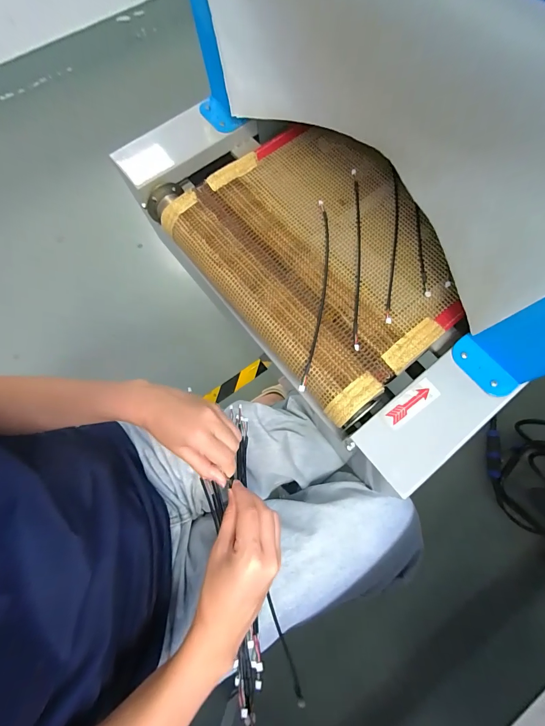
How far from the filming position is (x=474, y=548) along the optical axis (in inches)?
33.34

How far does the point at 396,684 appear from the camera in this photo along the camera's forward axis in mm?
810

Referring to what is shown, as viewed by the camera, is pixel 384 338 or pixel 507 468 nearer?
pixel 384 338

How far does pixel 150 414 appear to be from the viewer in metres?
0.320

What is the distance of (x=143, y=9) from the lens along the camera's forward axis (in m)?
1.686

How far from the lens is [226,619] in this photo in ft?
0.851

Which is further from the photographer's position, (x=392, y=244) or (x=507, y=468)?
(x=507, y=468)

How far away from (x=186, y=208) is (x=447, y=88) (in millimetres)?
356

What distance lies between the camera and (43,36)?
1558mm

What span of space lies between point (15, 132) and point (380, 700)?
8.685 feet

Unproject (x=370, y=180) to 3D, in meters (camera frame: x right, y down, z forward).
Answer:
(0.148, -0.269, 0.478)

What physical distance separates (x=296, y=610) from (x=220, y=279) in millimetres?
429

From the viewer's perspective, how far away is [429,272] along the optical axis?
0.419m

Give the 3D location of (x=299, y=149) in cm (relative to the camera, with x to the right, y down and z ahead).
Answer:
(4.5, -32.9, 50.5)

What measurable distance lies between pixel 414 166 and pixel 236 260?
0.241 metres

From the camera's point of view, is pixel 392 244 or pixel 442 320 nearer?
pixel 442 320

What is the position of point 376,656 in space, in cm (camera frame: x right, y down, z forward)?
(28.7, 79.5, 85.8)

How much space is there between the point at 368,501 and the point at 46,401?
0.405 meters

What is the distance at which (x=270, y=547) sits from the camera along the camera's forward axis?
274 mm

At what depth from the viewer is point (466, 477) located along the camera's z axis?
0.934m

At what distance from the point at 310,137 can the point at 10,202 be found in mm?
2026

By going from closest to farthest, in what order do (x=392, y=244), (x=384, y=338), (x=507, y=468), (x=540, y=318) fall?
1. (x=540, y=318)
2. (x=384, y=338)
3. (x=392, y=244)
4. (x=507, y=468)

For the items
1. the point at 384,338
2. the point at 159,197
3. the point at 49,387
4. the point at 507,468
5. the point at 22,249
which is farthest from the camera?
the point at 22,249
